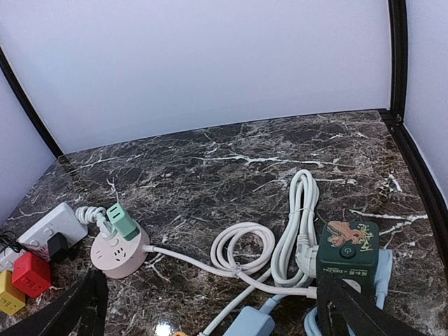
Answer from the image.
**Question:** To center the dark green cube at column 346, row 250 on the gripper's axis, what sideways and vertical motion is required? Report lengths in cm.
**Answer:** right by 10.9cm, down by 5.1cm

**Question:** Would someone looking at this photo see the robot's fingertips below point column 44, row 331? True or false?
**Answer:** false

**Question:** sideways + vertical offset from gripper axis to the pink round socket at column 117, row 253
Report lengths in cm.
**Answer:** left by 15.0cm, down by 16.7cm

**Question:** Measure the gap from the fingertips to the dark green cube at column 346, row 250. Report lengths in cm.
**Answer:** 13.7cm

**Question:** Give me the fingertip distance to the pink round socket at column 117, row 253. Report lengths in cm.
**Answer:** 28.4cm

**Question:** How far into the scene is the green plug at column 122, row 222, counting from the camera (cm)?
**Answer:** 31.9cm

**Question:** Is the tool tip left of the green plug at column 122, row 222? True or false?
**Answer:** false

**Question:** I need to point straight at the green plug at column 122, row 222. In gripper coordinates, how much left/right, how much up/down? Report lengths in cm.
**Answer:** left by 13.6cm, down by 12.0cm

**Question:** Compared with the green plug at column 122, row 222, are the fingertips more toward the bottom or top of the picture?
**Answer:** bottom

